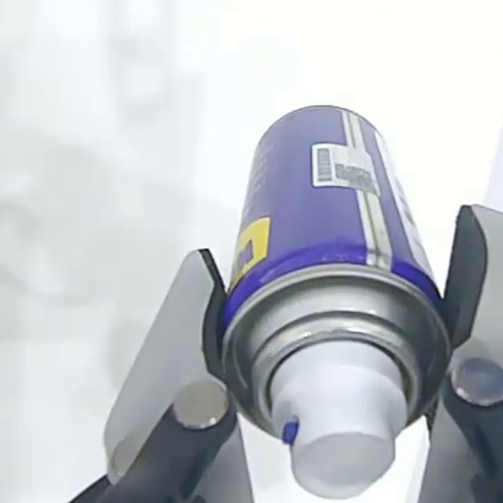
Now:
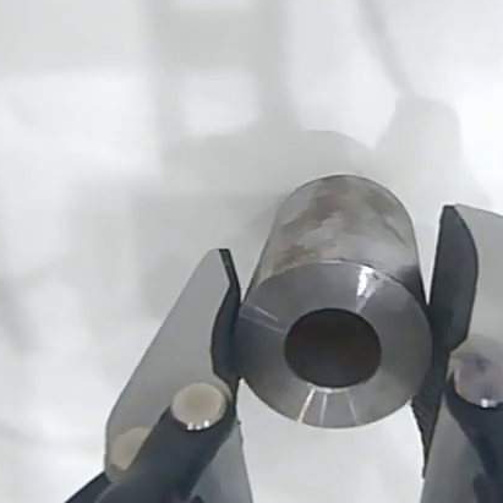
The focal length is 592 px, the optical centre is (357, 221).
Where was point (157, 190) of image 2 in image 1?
[92, 383]
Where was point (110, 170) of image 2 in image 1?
[71, 375]
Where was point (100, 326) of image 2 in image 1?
[56, 448]
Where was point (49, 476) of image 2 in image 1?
out of view
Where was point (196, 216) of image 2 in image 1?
[110, 394]
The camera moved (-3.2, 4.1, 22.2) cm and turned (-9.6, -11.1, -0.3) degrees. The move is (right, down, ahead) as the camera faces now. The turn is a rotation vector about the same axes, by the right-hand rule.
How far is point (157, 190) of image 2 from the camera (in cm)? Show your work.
In image 1: (92, 383)
Lens distortion: small
With the camera's turn undone = (92, 383) rotated by (9.6, 11.1, 0.3) degrees = (225, 272)
Parallax in y = 272 - 190 = 82 px
Pixels from centre = 272 - 221 = 51 px
Depth = (focal length * move down - pixels from centre * move ahead) / parallax = (592 * 4.1 - 51 * 22.2) / 82 = (2427.2 - 1132.2) / 82 = 1295 / 82 = 15.8 cm
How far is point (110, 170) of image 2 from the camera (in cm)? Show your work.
In image 1: (71, 375)
Lens distortion: small
With the camera's turn undone = (71, 375) rotated by (9.6, 11.1, 0.3) degrees = (207, 264)
Parallax in x = 207 - 110 = 97 px
Pixels from centre = 207 - 357 = -150 px
Depth = (focal length * move right - pixels from centre * move ahead) / parallax = (592 * (-3.2) - (-150) * 22.2) / 97 = (-1894.4 - (-3330)) / 97 = 1435.6 / 97 = 14.8 cm
